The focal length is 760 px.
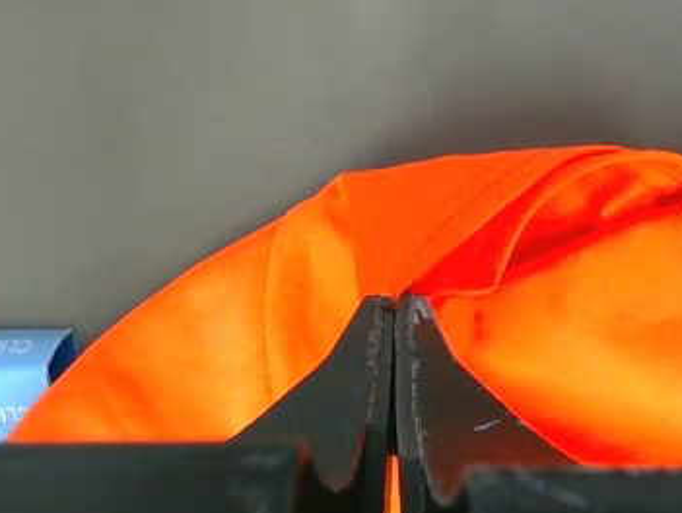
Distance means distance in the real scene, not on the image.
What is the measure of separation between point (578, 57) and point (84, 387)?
0.19 metres

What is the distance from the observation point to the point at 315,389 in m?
0.10

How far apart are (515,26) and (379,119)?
5.3cm

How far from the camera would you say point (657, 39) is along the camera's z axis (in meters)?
0.22

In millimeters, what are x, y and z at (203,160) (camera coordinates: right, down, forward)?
(-48, -34, 271)

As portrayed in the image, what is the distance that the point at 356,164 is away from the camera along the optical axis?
0.839ft

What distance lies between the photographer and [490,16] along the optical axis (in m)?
0.23

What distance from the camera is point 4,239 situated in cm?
30.2

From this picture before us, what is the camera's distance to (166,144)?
27.4 centimetres

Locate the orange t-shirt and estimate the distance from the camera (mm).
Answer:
(614, 294), 209 mm

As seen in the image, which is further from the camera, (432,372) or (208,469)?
(432,372)

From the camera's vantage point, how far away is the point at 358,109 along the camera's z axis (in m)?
0.25

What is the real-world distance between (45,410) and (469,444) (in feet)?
0.72

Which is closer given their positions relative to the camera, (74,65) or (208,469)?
(208,469)

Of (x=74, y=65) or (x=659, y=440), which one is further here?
(x=74, y=65)

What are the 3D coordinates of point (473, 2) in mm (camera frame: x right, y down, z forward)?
(42, -80, 233)

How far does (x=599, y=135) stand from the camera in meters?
0.23

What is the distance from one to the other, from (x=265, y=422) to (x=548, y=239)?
0.481 feet
